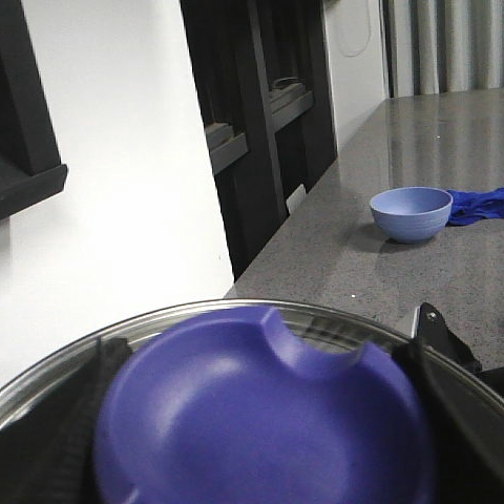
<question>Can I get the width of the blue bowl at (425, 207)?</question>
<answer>roughly 13.1 cm</answer>
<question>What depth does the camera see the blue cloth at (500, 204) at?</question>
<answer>Its depth is about 100.8 cm.</answer>
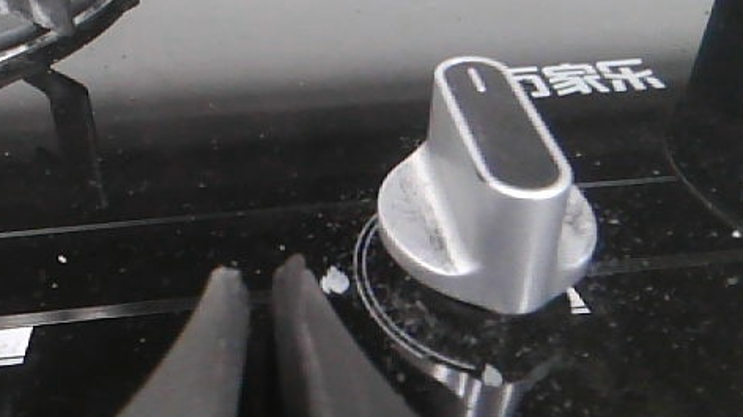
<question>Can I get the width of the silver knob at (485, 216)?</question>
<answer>roughly 4.0 cm</answer>
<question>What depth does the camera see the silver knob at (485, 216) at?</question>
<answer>Its depth is about 14.0 cm.</answer>
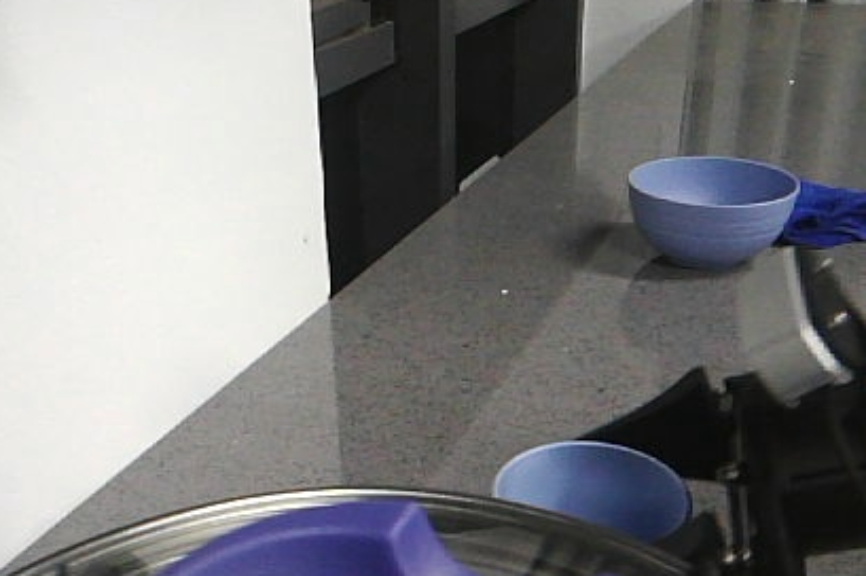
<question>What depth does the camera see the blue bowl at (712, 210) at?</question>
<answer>Its depth is about 87.6 cm.</answer>
